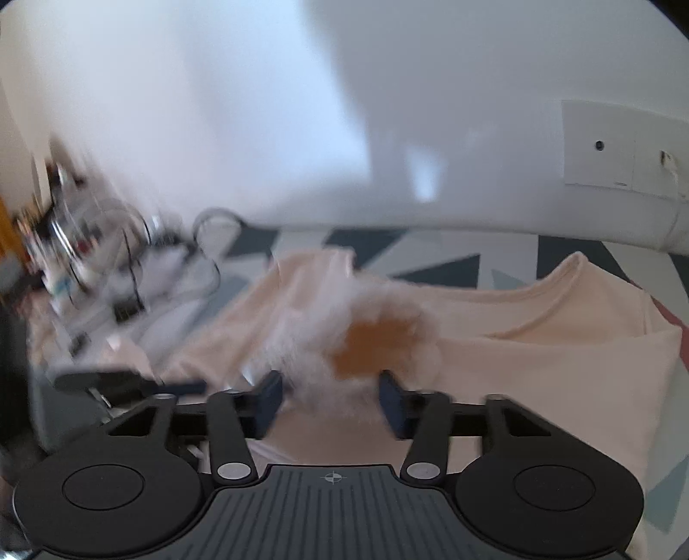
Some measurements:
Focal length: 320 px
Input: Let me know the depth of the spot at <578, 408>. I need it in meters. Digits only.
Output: 0.154
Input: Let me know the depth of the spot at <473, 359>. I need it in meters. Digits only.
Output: 0.210
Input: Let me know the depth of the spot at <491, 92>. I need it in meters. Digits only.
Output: 0.230
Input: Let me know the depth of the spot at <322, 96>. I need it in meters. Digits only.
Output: 0.313
